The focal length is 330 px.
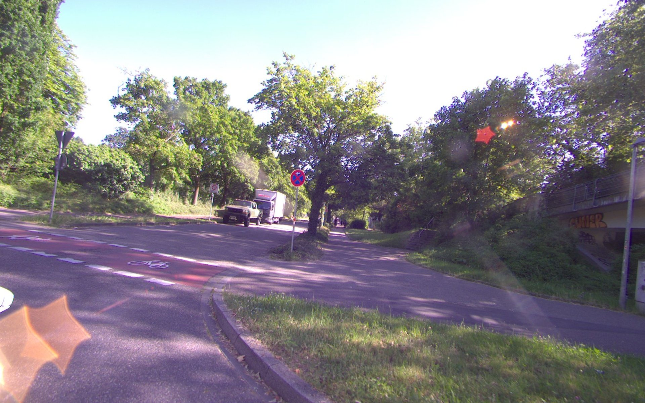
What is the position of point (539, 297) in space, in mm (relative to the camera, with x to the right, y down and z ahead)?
(6270, 2438, 9662)

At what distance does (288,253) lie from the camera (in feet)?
36.7

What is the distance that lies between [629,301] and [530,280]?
2762 millimetres

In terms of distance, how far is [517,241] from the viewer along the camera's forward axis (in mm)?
15983

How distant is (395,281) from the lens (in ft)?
30.9

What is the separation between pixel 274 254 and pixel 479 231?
1374cm

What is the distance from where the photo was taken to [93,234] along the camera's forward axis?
10863 millimetres

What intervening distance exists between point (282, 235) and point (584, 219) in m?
17.8

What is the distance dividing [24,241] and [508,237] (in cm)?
1670

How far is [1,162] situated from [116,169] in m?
5.15

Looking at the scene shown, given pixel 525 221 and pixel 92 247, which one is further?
pixel 525 221

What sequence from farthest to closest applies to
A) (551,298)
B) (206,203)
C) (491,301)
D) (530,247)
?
(206,203) > (530,247) > (551,298) > (491,301)

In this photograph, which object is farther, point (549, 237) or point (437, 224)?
point (437, 224)

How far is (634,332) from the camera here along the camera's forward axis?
6.79m

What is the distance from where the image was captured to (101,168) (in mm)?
19972

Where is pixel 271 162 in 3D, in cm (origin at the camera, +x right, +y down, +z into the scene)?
(-672, -587, 4233)

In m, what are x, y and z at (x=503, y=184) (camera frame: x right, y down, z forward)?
(10.79, -1.49, 19.97)

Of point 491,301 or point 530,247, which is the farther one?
point 530,247

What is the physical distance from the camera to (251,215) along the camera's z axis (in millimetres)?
27690

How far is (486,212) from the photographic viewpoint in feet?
61.5

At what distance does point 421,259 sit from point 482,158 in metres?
8.89

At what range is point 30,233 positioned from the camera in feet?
30.5

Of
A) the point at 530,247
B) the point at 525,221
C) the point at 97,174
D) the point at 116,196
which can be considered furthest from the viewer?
the point at 116,196
